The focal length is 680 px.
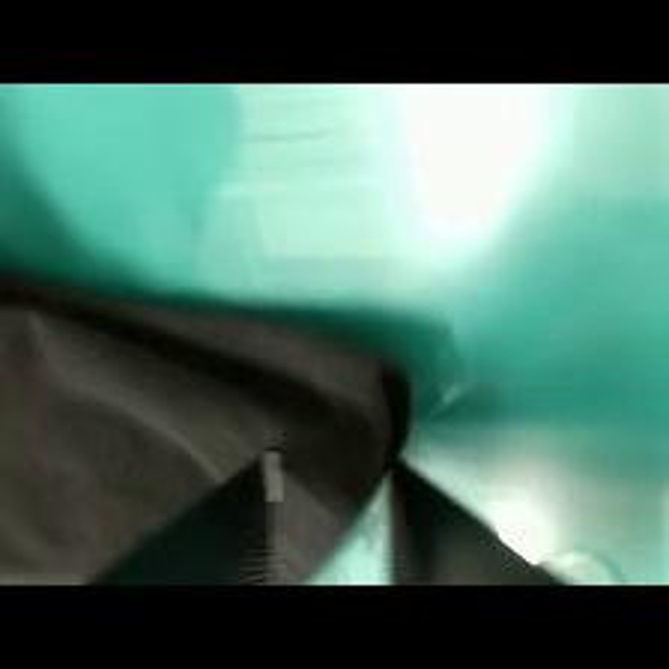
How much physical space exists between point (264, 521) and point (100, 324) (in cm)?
7.5

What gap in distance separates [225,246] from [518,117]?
0.073 meters

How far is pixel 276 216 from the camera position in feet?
0.502

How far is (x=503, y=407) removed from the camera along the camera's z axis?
0.492ft

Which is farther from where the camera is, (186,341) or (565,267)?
(186,341)

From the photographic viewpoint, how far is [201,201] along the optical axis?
6.33 inches

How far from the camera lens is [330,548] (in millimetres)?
189

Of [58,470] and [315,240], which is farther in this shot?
[58,470]

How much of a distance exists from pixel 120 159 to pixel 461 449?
0.352ft

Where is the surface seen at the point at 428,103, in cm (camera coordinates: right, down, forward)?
(2.5, -4.9, 12.4)

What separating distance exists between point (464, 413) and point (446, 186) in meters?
0.053

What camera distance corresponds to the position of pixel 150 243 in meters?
0.174

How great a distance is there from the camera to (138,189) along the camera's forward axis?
168mm

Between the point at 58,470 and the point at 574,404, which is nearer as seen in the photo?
the point at 574,404

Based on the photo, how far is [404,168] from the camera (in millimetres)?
132

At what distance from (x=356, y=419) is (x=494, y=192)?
0.063 meters

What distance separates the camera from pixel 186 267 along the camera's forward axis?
0.565ft

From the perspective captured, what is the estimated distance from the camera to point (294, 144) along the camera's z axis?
0.142 metres

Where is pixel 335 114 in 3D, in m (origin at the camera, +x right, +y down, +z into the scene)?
(0.009, -0.050, 0.134)

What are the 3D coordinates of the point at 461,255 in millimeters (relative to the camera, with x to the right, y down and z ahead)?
(34, -23, 136)

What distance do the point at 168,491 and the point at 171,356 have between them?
4.4 centimetres
